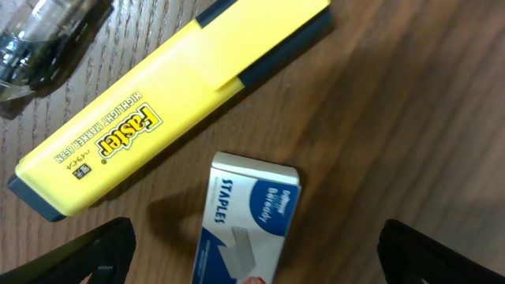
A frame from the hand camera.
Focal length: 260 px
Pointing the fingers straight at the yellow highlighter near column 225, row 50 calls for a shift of seven millimetres left and sixty-four millimetres up.
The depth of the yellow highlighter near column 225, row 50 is seventy-one millimetres.
